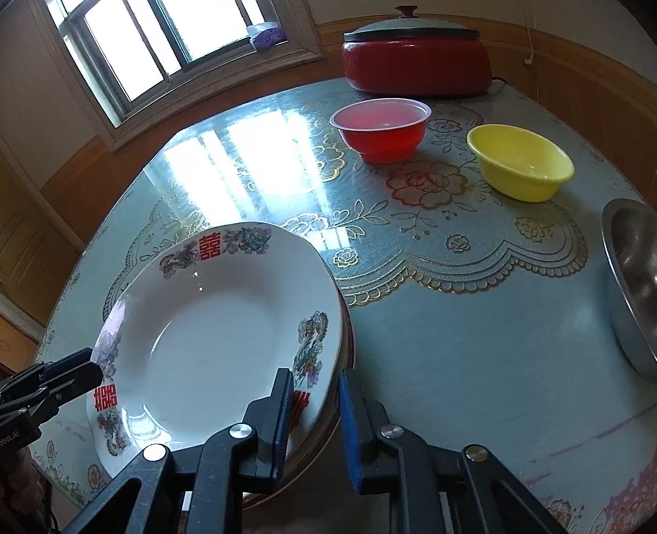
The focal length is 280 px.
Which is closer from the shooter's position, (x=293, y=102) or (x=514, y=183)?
(x=514, y=183)

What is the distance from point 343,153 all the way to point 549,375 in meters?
0.336

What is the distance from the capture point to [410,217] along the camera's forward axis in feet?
0.812

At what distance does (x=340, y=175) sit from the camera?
32.1 cm

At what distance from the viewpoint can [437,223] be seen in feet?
0.775

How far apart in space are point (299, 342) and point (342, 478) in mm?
85

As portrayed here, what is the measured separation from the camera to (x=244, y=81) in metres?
1.156

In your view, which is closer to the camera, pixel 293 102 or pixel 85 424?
pixel 85 424

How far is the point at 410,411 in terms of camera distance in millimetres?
145

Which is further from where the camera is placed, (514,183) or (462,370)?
(514,183)

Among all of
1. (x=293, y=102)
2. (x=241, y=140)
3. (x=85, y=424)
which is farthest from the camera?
(x=293, y=102)

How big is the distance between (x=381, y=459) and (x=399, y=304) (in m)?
0.136

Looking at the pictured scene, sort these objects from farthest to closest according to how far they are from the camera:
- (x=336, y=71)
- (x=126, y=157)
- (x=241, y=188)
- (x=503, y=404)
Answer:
(x=126, y=157), (x=336, y=71), (x=241, y=188), (x=503, y=404)

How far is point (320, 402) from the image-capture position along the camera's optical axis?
11.0 cm

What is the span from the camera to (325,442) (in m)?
0.115

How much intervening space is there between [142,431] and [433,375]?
0.642 feet

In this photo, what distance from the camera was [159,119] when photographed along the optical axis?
1.248 meters

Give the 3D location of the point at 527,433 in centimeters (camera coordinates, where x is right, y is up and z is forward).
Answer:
(12.0, -9.2, 11.4)

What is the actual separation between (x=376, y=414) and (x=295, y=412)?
0.043m

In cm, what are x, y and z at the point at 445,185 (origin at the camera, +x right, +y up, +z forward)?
(12.1, 8.7, 26.8)

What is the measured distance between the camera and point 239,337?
0.585 feet

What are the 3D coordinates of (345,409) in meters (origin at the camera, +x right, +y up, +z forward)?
(0.007, -0.049, 0.090)

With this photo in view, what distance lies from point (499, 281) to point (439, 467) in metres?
0.164
